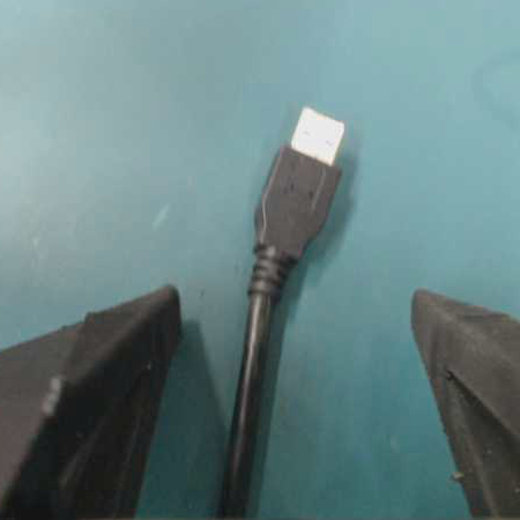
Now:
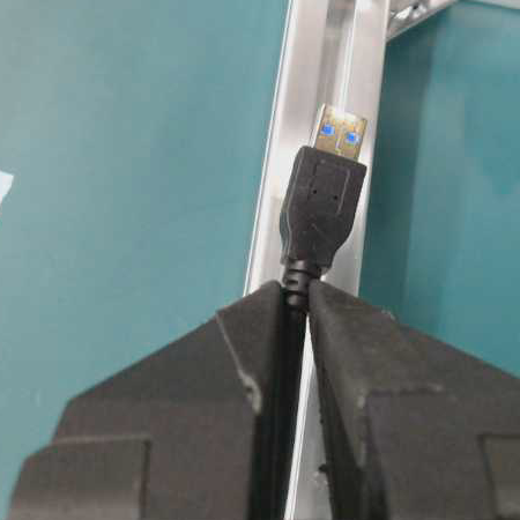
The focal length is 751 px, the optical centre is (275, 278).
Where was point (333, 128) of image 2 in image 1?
moved
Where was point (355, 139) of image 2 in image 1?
moved
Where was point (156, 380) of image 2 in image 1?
on the gripper
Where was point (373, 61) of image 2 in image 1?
out of view
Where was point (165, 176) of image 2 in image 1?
[495, 160]
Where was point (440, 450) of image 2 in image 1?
on the gripper
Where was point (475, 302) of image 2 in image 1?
out of view
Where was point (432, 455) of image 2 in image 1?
on the gripper
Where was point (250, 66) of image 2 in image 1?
out of view
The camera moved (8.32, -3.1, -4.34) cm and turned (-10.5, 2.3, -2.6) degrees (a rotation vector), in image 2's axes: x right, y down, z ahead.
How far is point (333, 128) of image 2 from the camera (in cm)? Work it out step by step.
Match in image 1: it moved, so can't triangulate
Depth ≈ 16.5 cm
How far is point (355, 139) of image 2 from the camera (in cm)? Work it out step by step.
Match in image 1: it moved, so can't triangulate
Depth ≈ 16.6 cm
